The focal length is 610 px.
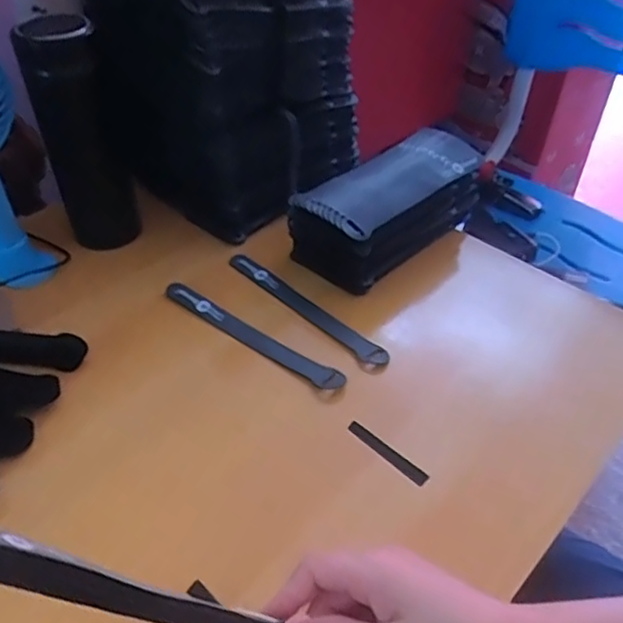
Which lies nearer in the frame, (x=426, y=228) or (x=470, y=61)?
(x=426, y=228)

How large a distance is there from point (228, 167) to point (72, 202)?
0.567 feet

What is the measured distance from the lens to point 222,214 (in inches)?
25.35

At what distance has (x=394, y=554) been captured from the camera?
31.9 cm

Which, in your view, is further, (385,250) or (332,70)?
(332,70)

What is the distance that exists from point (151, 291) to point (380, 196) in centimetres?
24.2

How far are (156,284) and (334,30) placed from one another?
35.5 centimetres

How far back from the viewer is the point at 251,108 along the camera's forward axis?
23.94 inches

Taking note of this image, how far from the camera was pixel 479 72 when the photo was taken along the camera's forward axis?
1.466 m

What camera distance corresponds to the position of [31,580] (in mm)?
239

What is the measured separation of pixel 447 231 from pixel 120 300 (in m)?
0.352

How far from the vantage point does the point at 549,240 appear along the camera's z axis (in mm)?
833

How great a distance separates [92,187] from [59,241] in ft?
0.283

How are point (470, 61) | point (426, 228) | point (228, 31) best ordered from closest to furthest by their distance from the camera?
1. point (228, 31)
2. point (426, 228)
3. point (470, 61)

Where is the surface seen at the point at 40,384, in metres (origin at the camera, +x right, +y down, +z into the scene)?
(-0.216, 0.058, 0.488)

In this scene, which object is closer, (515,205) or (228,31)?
(228,31)

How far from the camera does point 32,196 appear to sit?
736 mm

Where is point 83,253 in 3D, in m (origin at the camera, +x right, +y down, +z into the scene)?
(-0.240, -0.061, 0.648)

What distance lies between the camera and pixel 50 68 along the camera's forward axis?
55.5cm

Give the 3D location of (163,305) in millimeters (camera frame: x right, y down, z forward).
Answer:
(-141, -6, 586)

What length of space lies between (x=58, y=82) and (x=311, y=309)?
31.1 centimetres

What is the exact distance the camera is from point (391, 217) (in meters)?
0.568

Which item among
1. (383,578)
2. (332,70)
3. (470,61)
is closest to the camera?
(383,578)
